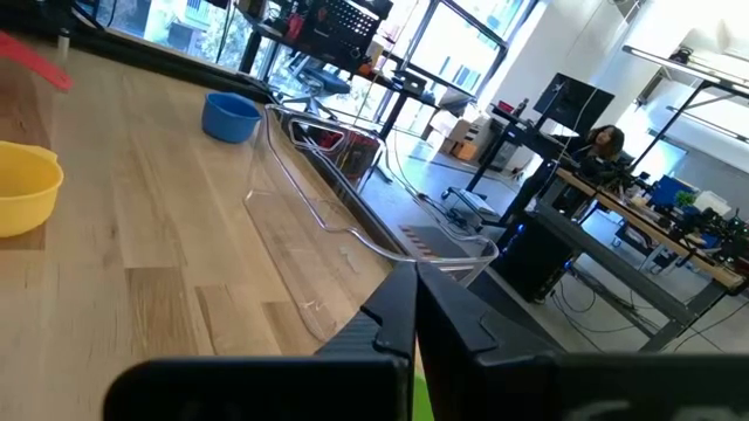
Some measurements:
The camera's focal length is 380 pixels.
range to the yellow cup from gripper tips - 31.6 cm
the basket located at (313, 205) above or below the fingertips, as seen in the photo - above
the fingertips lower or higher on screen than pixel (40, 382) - higher
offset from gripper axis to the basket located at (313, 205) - 10.2 cm left / 11.2 cm down
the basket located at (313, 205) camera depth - 50.0 cm
